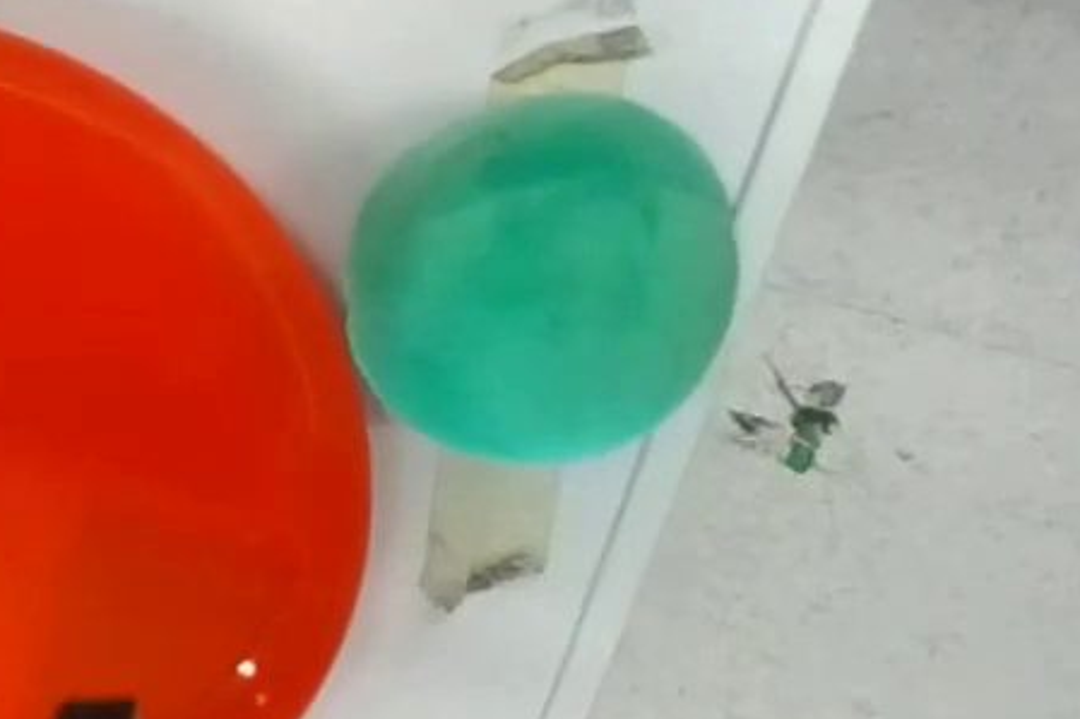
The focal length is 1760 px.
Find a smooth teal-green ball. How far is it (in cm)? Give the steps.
Location: (542, 270)
Endpoints: (349, 280), (734, 280)
Apparent size = 734 - 349 = 385 px
Real size ≈ 6.5 cm
Depth = focal length · real size / apparent size = 1760 · 6.5 / 385 = 29.7 cm
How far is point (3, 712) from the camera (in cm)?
38.3
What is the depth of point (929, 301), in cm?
117.9
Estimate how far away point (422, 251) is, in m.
0.29
